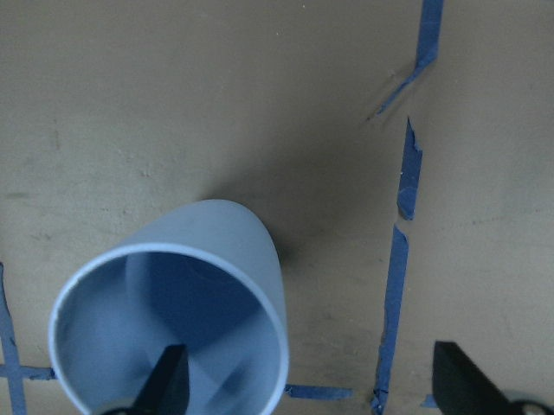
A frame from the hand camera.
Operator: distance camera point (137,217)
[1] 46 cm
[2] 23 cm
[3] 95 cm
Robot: 2
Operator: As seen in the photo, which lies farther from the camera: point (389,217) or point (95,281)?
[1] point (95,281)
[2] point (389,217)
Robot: 2
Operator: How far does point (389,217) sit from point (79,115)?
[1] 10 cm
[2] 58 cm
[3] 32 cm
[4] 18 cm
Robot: 4
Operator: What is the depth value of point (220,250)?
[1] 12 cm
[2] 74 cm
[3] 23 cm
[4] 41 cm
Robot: 1
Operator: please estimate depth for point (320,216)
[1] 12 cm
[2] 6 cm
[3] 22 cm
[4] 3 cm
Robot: 3
